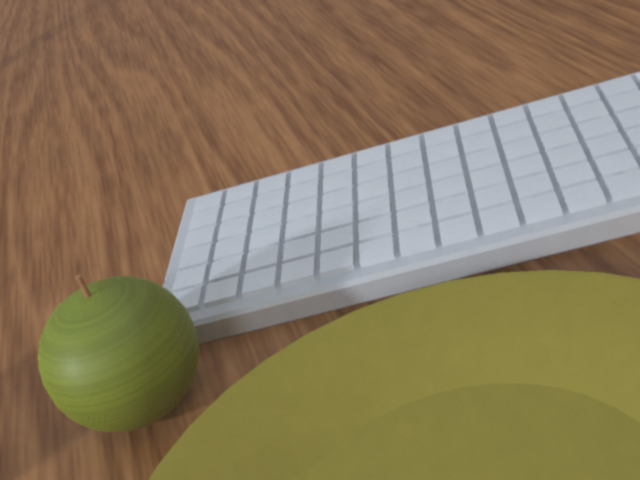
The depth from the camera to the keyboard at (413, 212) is 461 millimetres.
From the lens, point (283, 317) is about 445 millimetres away.
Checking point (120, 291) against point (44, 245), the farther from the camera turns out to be point (44, 245).
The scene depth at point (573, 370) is 353 millimetres.
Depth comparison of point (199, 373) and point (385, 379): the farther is point (199, 373).
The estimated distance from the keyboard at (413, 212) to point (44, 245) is 260 millimetres.
